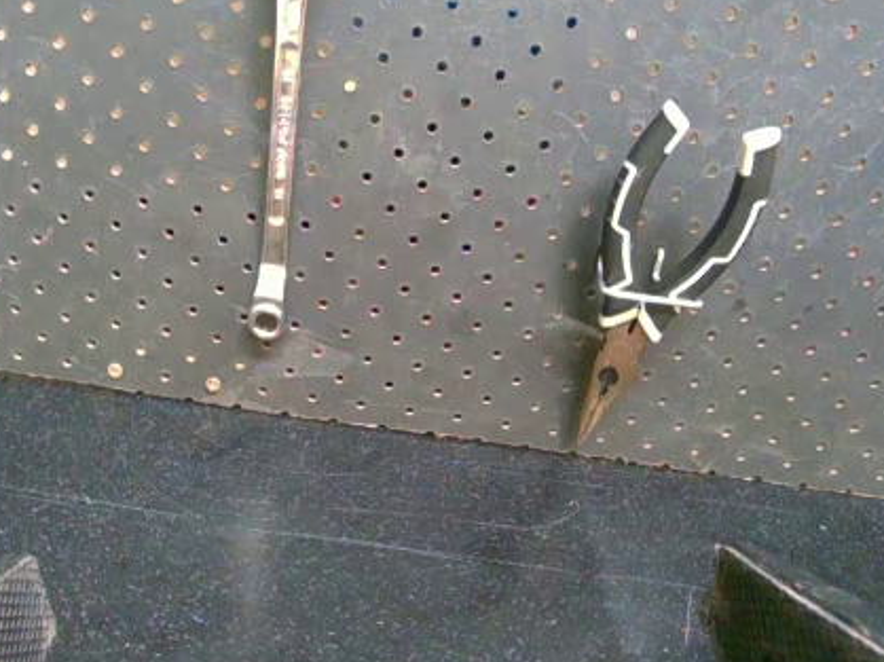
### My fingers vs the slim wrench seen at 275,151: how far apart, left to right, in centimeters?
5.4 centimeters to the left

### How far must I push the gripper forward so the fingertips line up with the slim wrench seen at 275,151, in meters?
around 0.240 meters

